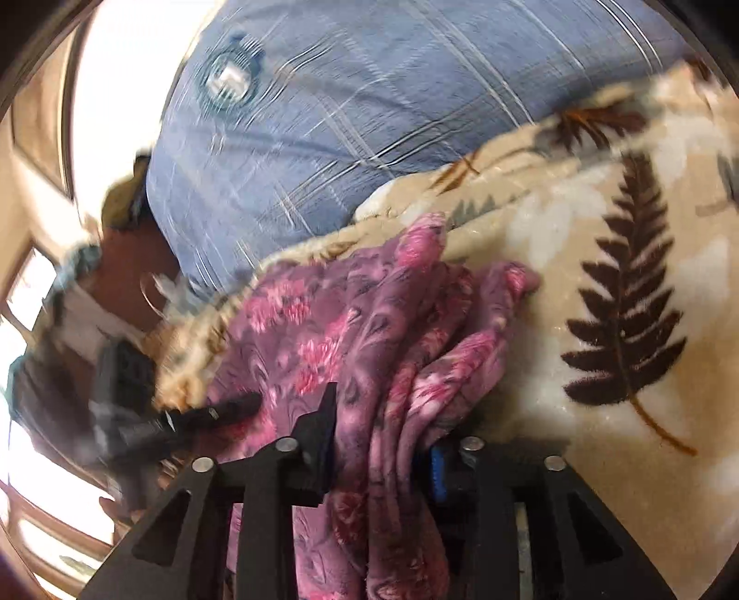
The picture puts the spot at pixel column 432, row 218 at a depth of 5.0 inches.
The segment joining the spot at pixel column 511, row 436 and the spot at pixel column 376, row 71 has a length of 11.0 inches.
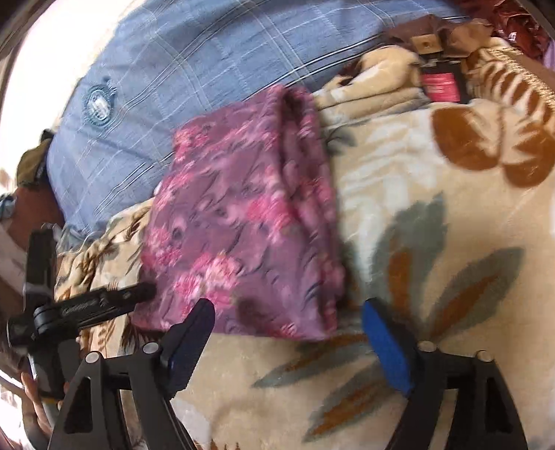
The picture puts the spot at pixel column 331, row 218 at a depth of 5.4 inches.
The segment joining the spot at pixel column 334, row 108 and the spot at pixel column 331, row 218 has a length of 5.9 inches.
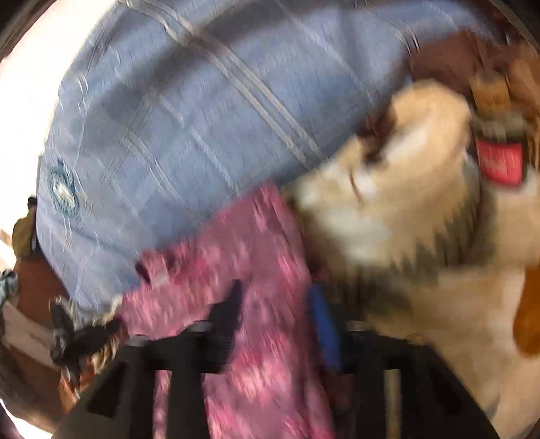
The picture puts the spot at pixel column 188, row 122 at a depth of 7.0 inches.
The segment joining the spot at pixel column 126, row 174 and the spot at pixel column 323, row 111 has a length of 8.9 inches.
